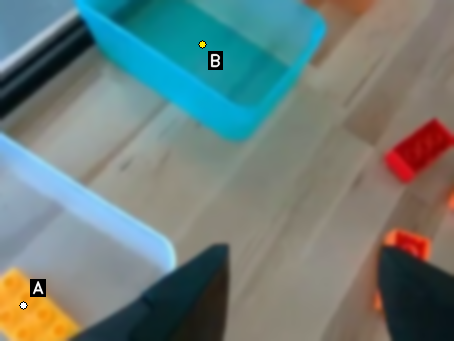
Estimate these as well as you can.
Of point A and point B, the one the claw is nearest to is point A.
